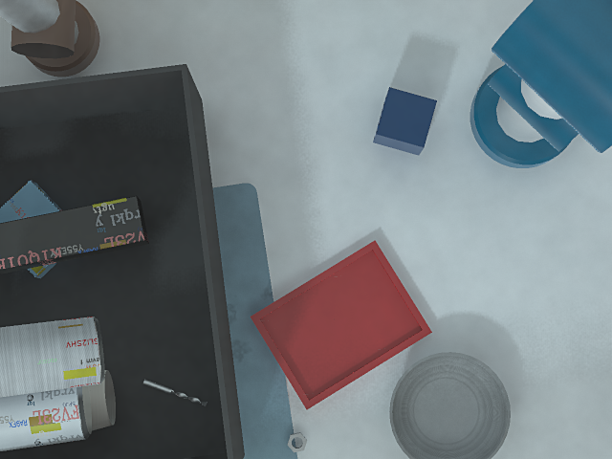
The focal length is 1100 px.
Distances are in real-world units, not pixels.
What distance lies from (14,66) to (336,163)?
38.2cm

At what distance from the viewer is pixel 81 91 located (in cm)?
111.4

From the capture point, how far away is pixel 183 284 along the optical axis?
1227mm

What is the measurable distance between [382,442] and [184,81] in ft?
1.483

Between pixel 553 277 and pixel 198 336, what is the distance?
1.316 ft

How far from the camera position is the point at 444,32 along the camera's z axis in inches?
49.57

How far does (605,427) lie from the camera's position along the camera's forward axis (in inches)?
47.98

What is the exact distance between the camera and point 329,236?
1237 millimetres

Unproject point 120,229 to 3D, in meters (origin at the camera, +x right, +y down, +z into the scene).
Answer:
(-0.197, 0.001, 1.169)

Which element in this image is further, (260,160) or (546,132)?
(260,160)

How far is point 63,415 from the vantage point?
1.071 m

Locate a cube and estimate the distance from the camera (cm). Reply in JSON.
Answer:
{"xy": [404, 121], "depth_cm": 119.4}

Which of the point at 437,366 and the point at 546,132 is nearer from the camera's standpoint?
the point at 546,132

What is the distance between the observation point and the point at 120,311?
1.224 m

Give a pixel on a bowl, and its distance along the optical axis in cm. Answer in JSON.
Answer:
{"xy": [449, 408], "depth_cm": 121.6}

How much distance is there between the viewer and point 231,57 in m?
1.255

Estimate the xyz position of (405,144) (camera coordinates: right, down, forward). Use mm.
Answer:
(109, -92, 1205)

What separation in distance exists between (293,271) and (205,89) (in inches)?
9.03
